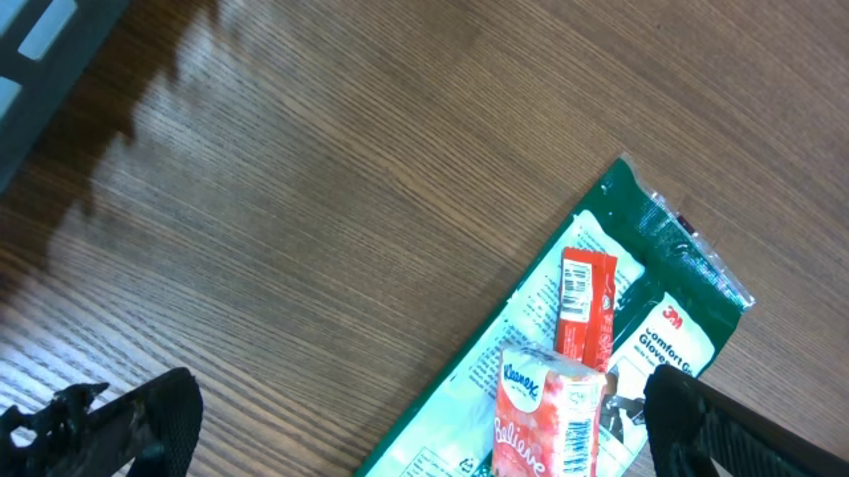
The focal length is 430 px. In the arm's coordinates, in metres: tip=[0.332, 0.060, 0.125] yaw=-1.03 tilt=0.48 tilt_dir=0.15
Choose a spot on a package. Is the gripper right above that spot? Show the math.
Package: pixel (549, 386)
Where the gripper would land: (372, 299)
Error right in the picture ≈ 0.073 m
Error up in the picture ≈ -0.031 m
Picture right, in the arm's axes = (cos(yaw), sin(yaw)) = (cos(-1.03), sin(-1.03)) = (0.515, -0.857)
Picture up, in the arm's axes = (-sin(yaw), cos(yaw)) = (0.857, 0.515)
Move = error right × picture right + error up × picture up = 0.073 × (0.515, -0.857) + (-0.031) × (0.857, 0.515) = (0.011, -0.079) m
Target = tip + move = (0.332, 0.060) + (0.011, -0.079) = (0.343, -0.019) m
Length of the move = √(0.011² + (-0.079)²) = 0.080 m
Lined up (within 0.02 m)? 0.080 ≥ 0.02, so no
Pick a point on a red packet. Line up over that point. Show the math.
Red packet: pixel (588, 286)
Where the gripper would land: (372, 299)
Error right in the picture ≈ 0.112 m
Error up in the picture ≈ 0.008 m
Picture right, in the arm's axes = (cos(yaw), sin(yaw)) = (cos(-1.03), sin(-1.03)) = (0.515, -0.857)
Picture up, in the arm's axes = (-sin(yaw), cos(yaw)) = (0.857, 0.515)
Move = error right × picture right + error up × picture up = 0.112 × (0.515, -0.857) + 0.008 × (0.857, 0.515) = (0.065, -0.092) m
Target = tip + move = (0.332, 0.060) + (0.065, -0.092) = (0.397, -0.032) m
Length of the move = √(0.065² + (-0.092)²) = 0.113 m
Already lined up (within 0.02 m)? 0.113 ≥ 0.02, so no
